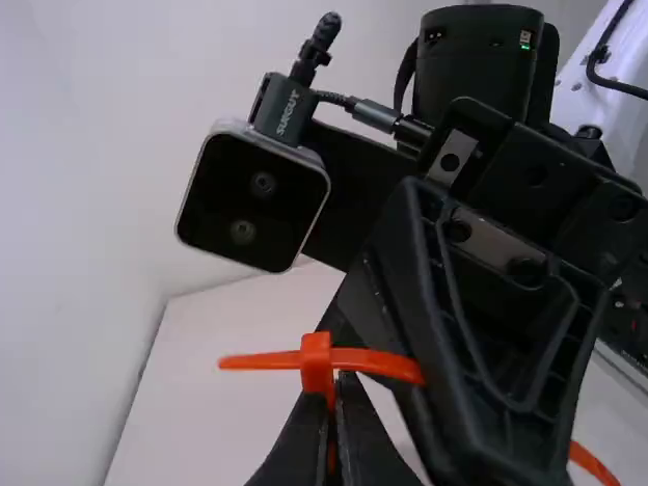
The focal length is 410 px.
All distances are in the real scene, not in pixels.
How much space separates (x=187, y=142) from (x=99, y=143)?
166mm

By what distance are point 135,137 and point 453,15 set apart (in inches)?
29.88

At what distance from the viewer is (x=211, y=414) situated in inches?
23.41

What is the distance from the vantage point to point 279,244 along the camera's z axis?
142mm

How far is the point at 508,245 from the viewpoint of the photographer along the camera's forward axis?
0.12 m

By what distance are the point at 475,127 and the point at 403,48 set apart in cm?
77.3

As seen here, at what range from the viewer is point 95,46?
726 mm

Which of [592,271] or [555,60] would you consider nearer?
[592,271]

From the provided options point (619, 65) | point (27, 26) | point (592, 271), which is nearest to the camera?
point (592, 271)

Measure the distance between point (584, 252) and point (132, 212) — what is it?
0.89 meters

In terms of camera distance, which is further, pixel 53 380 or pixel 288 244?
pixel 53 380

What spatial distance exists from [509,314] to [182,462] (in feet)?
1.81

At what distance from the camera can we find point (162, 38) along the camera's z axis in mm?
739

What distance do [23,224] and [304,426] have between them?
624 mm

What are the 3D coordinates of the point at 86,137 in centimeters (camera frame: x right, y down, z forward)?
(-45.7, -20.3, 78.2)

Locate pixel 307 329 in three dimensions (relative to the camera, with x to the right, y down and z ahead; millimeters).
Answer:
(-29, 156, 732)

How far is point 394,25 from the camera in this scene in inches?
31.08

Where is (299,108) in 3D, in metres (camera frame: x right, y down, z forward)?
(-0.008, -0.044, 0.133)

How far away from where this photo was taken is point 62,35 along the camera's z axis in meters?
0.71

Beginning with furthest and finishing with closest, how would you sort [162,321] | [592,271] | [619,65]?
[162,321]
[619,65]
[592,271]

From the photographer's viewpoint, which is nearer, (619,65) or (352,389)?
(352,389)

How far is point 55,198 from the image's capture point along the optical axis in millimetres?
629

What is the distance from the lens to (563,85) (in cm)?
26.4
